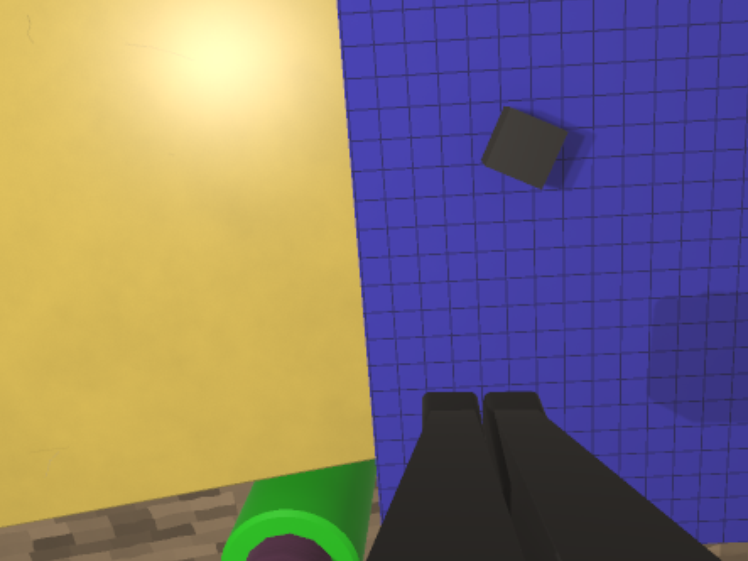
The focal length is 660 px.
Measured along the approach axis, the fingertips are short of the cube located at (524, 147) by 24cm.
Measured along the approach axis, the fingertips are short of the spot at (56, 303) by 28cm.
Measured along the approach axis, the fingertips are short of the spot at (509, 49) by 27cm.
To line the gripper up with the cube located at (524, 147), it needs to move 4cm right.
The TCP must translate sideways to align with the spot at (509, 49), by 4cm right.
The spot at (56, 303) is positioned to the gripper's left.
